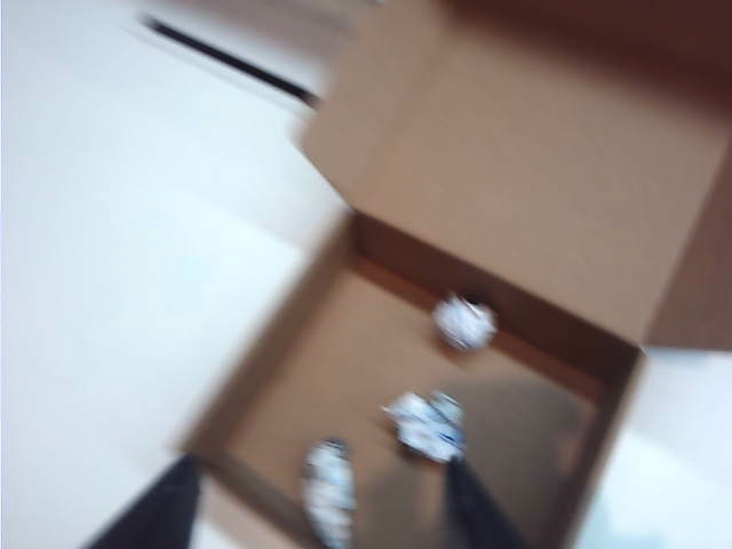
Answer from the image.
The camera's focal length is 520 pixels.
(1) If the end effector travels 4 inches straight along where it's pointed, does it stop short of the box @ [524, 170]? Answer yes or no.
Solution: Yes.
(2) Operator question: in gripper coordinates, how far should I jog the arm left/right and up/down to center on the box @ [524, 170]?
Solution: Right by 3.9 inches / down by 1.4 inches.
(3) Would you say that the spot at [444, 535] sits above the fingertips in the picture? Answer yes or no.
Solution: No.
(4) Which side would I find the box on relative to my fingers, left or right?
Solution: right
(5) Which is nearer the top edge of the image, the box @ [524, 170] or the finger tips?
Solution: The box @ [524, 170].
